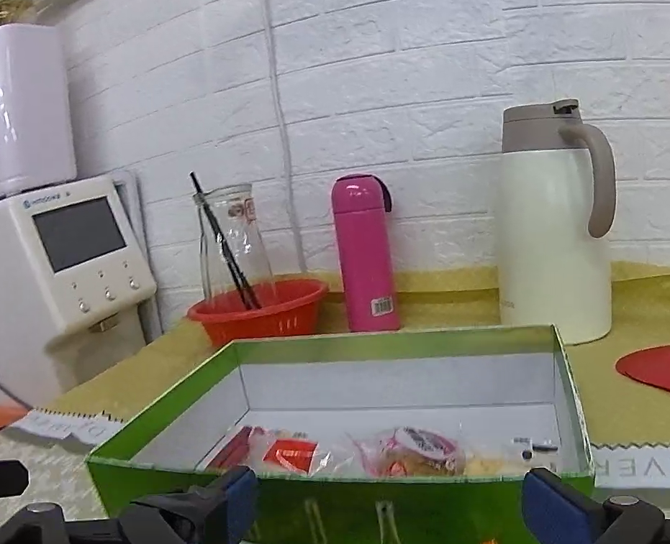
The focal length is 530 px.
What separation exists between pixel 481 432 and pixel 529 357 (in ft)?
0.231

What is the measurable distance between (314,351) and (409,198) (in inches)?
12.62

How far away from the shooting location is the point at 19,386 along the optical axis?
30.40 inches

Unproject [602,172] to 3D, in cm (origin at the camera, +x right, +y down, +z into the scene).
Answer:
(24.7, -10.0, 45.4)

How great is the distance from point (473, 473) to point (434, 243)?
18.11 inches

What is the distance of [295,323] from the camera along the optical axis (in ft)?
2.129

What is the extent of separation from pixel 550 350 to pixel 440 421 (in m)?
0.104

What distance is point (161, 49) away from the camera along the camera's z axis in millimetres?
803

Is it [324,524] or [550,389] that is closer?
[324,524]

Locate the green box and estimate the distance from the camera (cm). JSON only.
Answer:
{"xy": [345, 507], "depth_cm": 23.0}

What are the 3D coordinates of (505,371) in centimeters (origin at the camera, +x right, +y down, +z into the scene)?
(13.4, 7.7, 40.3)

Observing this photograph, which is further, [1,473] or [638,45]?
[638,45]

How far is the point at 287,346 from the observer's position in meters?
0.456

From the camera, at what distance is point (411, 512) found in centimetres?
22.0

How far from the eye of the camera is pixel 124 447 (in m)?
0.315

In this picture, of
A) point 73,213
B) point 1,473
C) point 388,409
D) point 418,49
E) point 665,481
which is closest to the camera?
point 1,473

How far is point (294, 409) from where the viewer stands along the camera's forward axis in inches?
18.37

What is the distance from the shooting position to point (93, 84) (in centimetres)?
87.4
